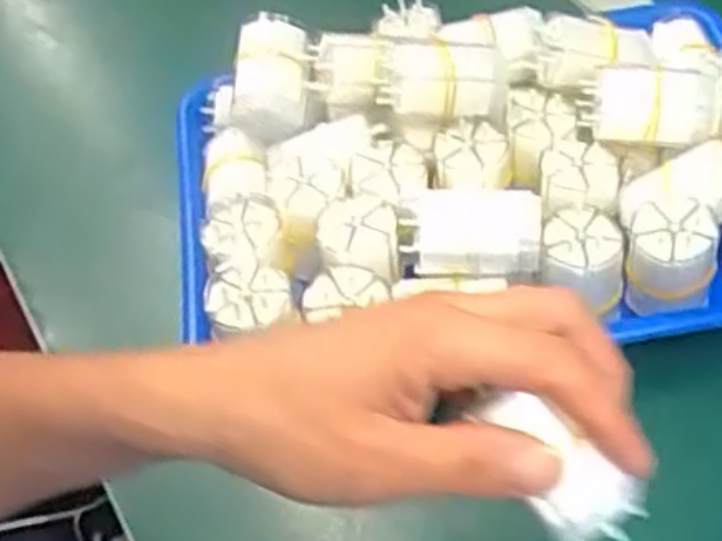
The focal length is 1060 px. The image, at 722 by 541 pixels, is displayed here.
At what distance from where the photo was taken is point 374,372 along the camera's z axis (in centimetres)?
33.5

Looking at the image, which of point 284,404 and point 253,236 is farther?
point 253,236

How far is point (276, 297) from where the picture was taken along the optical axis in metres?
0.48

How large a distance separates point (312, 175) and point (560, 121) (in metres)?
0.13

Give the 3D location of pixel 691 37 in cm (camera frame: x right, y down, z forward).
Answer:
(19.3, -13.7, 60.9)

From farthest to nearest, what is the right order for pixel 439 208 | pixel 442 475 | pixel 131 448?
pixel 439 208 → pixel 131 448 → pixel 442 475

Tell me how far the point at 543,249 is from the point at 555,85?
11.4cm

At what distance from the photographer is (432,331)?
340mm

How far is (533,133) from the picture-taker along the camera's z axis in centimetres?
54.2

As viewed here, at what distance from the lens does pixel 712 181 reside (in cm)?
50.2

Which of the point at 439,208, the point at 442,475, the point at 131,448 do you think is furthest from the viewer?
the point at 439,208

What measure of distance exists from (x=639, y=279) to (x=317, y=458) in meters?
0.23

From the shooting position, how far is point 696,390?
1.653ft

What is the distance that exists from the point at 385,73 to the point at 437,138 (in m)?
0.04

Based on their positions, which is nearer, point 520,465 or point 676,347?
point 520,465

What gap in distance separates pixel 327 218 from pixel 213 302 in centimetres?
7.0

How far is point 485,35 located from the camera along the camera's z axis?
0.56 meters

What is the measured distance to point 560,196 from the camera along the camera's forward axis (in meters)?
0.50

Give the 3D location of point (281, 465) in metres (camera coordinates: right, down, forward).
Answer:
(-0.025, 0.062, 0.337)

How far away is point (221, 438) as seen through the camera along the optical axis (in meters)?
0.34

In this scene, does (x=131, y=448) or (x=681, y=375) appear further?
(x=681, y=375)

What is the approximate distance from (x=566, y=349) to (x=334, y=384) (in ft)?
0.25

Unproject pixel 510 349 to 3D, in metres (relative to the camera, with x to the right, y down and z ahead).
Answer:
(0.048, 0.025, 0.334)
